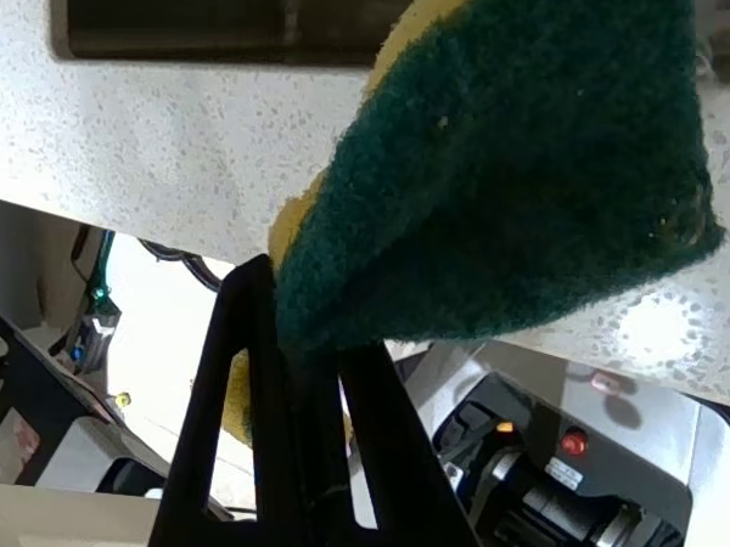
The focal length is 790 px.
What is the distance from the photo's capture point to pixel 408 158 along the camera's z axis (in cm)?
9.5

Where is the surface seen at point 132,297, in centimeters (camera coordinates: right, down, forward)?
(-56.9, 5.7, 186.7)

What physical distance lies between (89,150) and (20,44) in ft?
0.330

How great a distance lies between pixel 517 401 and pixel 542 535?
18.3 cm

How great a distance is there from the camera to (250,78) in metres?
0.394

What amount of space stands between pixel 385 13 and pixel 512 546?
2.547ft

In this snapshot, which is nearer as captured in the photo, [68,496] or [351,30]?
[68,496]

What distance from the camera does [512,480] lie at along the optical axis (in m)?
1.092

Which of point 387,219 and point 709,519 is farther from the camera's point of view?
point 709,519

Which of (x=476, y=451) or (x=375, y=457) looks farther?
(x=476, y=451)

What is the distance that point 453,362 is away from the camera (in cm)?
110.3

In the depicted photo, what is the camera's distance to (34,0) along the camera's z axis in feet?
1.596

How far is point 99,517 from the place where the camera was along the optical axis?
1.401 ft

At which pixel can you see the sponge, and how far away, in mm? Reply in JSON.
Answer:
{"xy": [515, 148], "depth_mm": 100}

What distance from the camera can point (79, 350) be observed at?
6.447 feet

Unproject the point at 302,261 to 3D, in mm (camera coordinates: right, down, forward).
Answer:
(-8, -1, 99)

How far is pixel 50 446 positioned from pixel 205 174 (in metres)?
0.296

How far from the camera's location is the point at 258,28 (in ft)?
2.015
